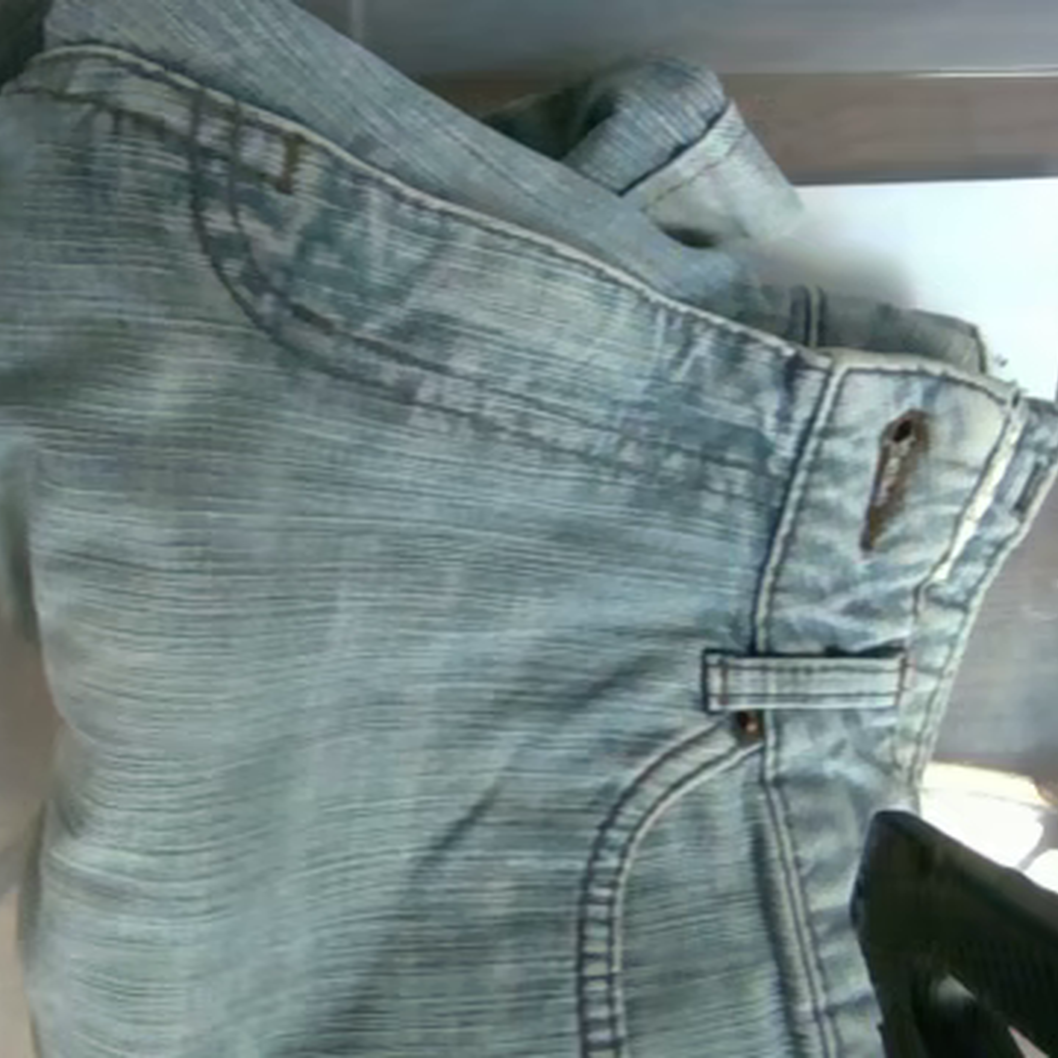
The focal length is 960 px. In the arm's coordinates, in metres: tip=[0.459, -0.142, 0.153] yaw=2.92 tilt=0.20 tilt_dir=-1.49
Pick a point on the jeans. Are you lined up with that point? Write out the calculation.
Jeans: at (501, 515)
Going straight down, the gripper lands at: (428, 574)
Gap right in the image: about 0.015 m
Gap up in the image: about 0.012 m
Image right, in the arm's axes = (cos(yaw), sin(yaw)) = (cos(2.92), sin(2.92)) = (-0.976, 0.220)
Image up, in the arm's axes = (-sin(yaw), cos(yaw)) = (-0.220, -0.976)
Move = gap right * image right + gap up * image up = 0.015 * (-0.976, 0.220) + 0.012 * (-0.220, -0.976) = (-0.017, -0.008) m
Target = tip + move = (0.459, -0.142) + (-0.017, -0.008) = (0.442, -0.150) m
Length of the move = sqrt((-0.017)^2 + (-0.008)^2) = 0.019 m
Lined up (within 0.02 m)? 0.019 < 0.02, so yes
